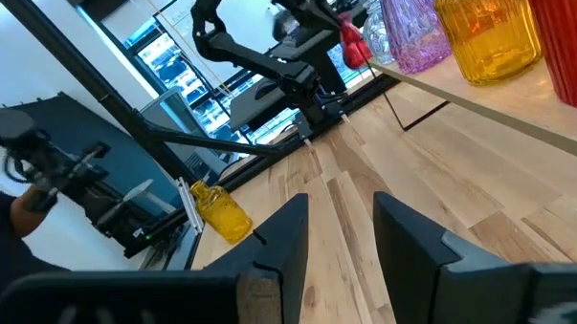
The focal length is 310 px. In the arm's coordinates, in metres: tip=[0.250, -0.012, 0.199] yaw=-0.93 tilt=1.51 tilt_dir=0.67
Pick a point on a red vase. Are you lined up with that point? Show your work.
Red vase: at (570, 3)
Going straight down, the gripper lands: below the picture
Gap right in the picture ≈ 0.130 m
Gap up in the picture ≈ 0.070 m
Picture right, in the arm's axes = (cos(yaw), sin(yaw)) = (cos(-0.93), sin(-0.93)) = (0.598, -0.802)
Picture up, in the arm's axes = (-sin(yaw), cos(yaw)) = (0.802, 0.598)
Move = gap right × picture right + gap up × picture up = 0.130 × (0.598, -0.802) + 0.070 × (0.802, 0.598) = (0.134, -0.062) m
Goal = tip + move = (0.250, -0.012) + (0.134, -0.062) = (0.384, -0.074) m
Length of the move = √(0.134² + (-0.062)²) = 0.148 m
Lined up (within 0.02 m)? 0.148 ≥ 0.02, so no
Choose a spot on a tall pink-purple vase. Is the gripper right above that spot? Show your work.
Tall pink-purple vase: at (419, 46)
Going straight down, the gripper lands: below the picture
Gap right in the picture ≈ 0.103 m
Gap up in the picture ≈ 0.258 m
Picture right, in the arm's axes = (cos(yaw), sin(yaw)) = (cos(-0.93), sin(-0.93)) = (0.598, -0.802)
Picture up, in the arm's axes = (-sin(yaw), cos(yaw)) = (0.802, 0.598)
Move = gap right × picture right + gap up × picture up = 0.103 × (0.598, -0.802) + 0.258 × (0.802, 0.598) = (0.269, 0.072) m
Goal = tip + move = (0.250, -0.012) + (0.269, 0.072) = (0.519, 0.060) m
Length of the move = √(0.269² + 0.072²) = 0.278 m
Lined up (within 0.02 m)? 0.278 ≥ 0.02, so no
